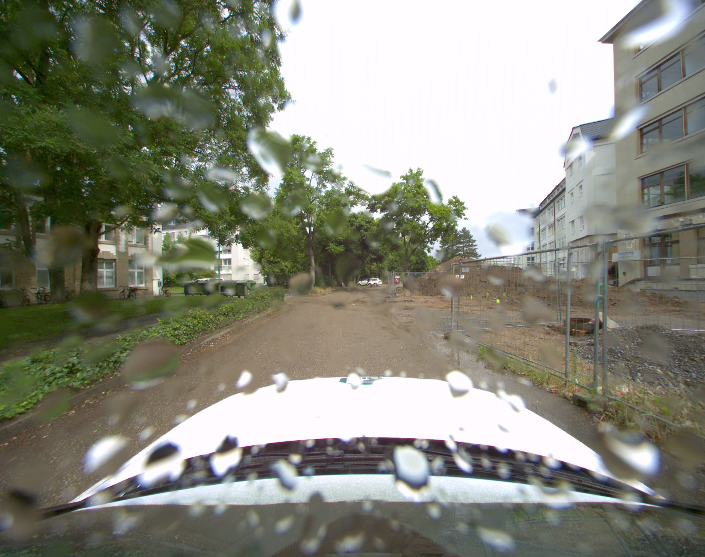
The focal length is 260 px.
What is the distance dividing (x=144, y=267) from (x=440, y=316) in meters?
25.5

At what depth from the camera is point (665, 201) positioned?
21.6 meters

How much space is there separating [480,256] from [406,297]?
66675 millimetres

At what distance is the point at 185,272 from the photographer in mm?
38691

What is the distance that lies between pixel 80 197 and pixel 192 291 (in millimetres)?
20158

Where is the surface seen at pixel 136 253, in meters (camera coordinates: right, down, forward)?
(-18.99, -1.99, 22.70)

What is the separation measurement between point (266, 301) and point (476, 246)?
79.7m

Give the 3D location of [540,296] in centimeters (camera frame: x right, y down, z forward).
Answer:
(1089, 114, 1567)

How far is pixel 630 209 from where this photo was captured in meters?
20.7

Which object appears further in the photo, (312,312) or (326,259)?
(326,259)

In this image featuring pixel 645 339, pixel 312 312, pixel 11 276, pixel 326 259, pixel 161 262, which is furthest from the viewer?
pixel 326 259

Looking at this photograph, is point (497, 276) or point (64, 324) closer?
point (64, 324)

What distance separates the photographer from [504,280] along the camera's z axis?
19739 mm

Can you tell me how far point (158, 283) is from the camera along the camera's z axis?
23.9 metres

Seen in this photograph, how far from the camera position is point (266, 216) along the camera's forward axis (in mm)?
10183

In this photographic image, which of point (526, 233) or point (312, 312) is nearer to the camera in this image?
point (312, 312)

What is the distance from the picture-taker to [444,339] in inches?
273

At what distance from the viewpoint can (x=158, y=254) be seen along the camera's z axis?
2413 centimetres

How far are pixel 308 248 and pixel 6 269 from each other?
19.4 meters

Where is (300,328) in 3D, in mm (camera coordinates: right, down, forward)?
(-1853, 1675, 8619)

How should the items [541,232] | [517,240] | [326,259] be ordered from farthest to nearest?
[517,240] → [541,232] → [326,259]

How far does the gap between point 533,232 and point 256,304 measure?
81244mm

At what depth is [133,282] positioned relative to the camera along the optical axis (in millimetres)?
23020
